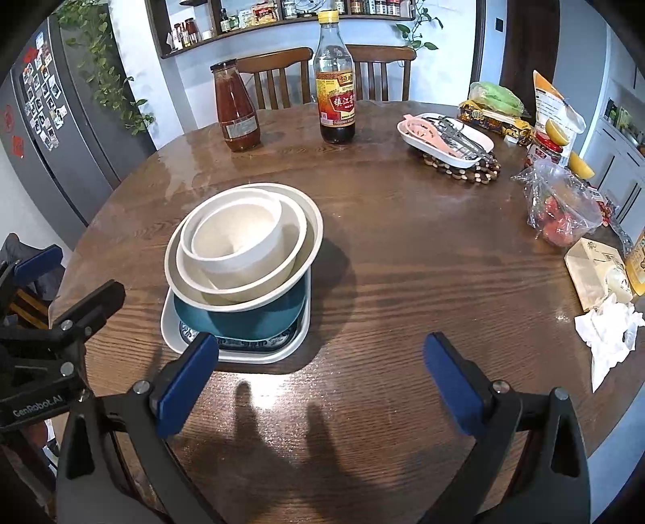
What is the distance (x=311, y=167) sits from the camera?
1.196 feet

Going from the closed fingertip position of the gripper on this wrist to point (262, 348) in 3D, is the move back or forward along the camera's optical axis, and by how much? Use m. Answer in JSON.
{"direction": "forward", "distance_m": 0.056}

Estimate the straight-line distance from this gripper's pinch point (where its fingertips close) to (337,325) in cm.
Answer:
8.9

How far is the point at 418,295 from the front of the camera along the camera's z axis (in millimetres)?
226

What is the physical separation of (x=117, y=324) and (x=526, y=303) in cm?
49.0

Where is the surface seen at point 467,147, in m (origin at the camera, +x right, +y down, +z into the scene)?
(0.228, -0.185, 0.312)

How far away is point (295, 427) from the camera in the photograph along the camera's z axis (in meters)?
0.166

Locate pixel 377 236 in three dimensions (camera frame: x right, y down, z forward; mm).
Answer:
(60, -30, 272)

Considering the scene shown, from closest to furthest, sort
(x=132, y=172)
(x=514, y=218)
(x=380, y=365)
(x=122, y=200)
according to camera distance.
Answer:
(x=380, y=365)
(x=514, y=218)
(x=122, y=200)
(x=132, y=172)

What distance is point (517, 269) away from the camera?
9.00 inches

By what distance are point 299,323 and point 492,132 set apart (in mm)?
635

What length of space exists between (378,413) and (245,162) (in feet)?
1.378

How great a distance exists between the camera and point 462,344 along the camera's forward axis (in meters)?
0.192

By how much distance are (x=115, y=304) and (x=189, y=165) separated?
0.424 meters

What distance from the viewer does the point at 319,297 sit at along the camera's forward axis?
23.4 centimetres

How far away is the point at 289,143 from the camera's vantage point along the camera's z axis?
42.3 centimetres

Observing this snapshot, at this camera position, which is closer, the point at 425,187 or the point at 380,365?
the point at 380,365

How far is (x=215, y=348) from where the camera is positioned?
10.6 centimetres

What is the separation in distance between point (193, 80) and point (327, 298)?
1.543 m

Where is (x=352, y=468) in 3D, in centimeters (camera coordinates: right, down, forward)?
(2.2, 15.8, 14.2)

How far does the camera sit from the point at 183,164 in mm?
437

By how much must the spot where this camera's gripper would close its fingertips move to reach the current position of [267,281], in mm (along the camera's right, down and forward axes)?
(-39, -25, 35)

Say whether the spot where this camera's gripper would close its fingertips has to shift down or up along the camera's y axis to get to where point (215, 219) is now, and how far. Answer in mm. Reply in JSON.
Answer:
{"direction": "up", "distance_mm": 76}

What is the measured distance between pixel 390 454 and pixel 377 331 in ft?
0.362

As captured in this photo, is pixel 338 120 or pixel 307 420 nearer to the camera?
pixel 307 420

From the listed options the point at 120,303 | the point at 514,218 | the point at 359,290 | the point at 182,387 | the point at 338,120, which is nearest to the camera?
the point at 182,387

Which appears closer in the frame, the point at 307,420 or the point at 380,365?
the point at 307,420
